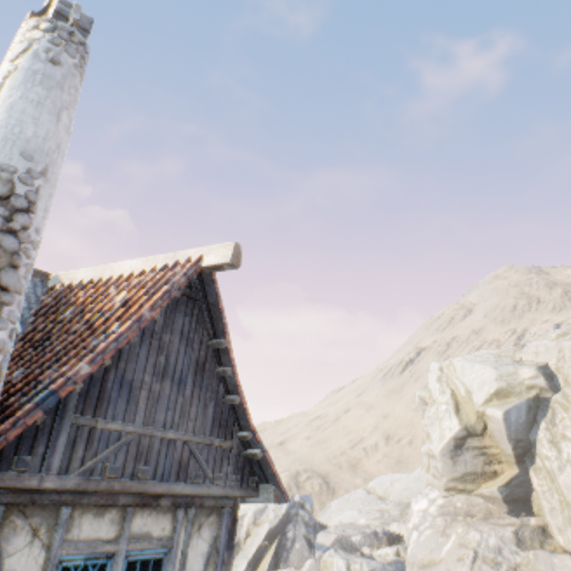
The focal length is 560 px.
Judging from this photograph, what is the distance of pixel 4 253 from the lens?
216 inches

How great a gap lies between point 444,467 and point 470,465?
1598 millimetres

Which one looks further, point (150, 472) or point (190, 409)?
point (190, 409)

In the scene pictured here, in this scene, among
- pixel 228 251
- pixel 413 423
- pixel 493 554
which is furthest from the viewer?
pixel 413 423

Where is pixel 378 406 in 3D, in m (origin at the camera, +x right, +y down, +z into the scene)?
(12.92, 15.62, 75.94)

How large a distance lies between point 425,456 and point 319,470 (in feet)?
77.8

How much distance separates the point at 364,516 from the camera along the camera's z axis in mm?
40191

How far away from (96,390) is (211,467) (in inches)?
87.7

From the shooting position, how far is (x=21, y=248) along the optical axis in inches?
222

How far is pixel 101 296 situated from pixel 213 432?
94.7 inches

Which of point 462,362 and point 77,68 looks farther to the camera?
point 462,362

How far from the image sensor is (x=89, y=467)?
6582mm

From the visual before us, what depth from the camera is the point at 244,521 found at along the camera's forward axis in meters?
36.5

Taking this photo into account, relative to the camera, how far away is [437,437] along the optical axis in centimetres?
3604

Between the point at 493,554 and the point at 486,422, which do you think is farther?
the point at 486,422

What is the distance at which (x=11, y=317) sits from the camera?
219 inches

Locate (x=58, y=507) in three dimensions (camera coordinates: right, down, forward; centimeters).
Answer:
(-223, 218, 647)

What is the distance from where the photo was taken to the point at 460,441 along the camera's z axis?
34.9 metres

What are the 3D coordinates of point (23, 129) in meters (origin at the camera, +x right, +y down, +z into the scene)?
(-2.55, -1.59, 5.82)

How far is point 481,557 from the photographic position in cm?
2971

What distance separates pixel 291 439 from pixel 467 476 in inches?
1633

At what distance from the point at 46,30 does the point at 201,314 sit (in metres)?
4.03

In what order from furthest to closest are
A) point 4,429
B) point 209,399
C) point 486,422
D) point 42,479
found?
point 486,422
point 209,399
point 42,479
point 4,429
